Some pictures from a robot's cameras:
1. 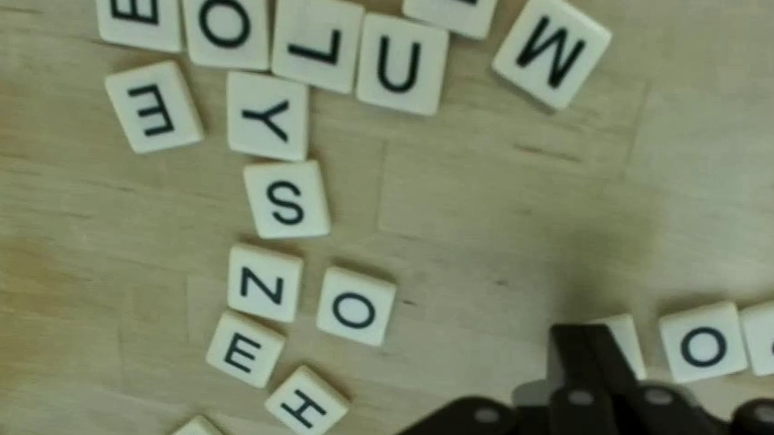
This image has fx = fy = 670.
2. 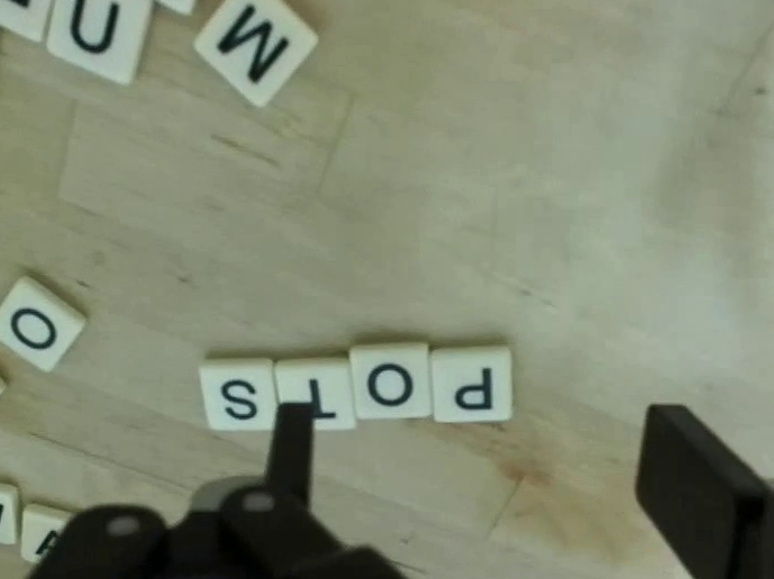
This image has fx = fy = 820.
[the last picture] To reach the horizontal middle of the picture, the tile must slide right.
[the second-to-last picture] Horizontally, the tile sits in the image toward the right.
